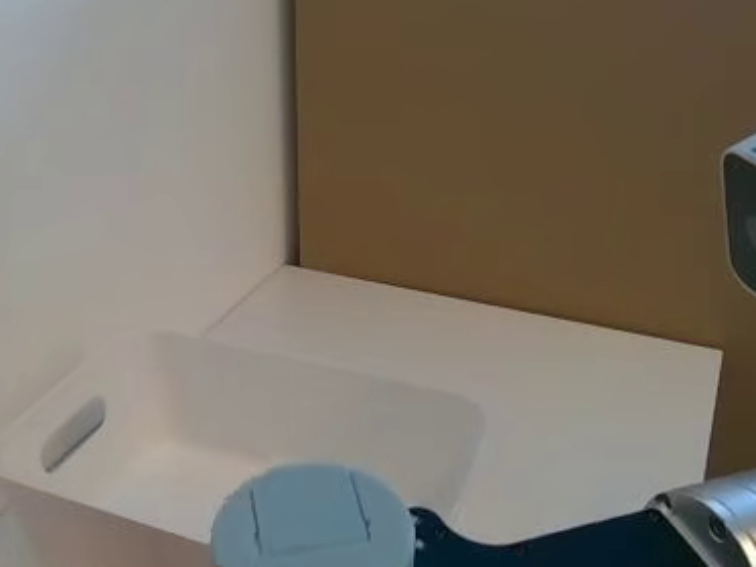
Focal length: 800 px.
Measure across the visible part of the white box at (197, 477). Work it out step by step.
Physical size ≈ 26.5 cm
Opposite edges: (43, 565), (374, 377)
Apparent size = √((374 − 43)² + (565 − 377)²) = 381 px
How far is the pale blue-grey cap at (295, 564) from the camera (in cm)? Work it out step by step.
Physical size ≈ 4.4 cm
Opposite edges: (217, 564), (412, 564)
Apparent size = 412 − 217 = 195 px
Distance = focal length × physical size / apparent size = 800 × 4.4 / 195 = 18.1 cm
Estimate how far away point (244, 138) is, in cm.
84.6
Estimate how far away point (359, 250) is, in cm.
93.7
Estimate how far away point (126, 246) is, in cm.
71.2
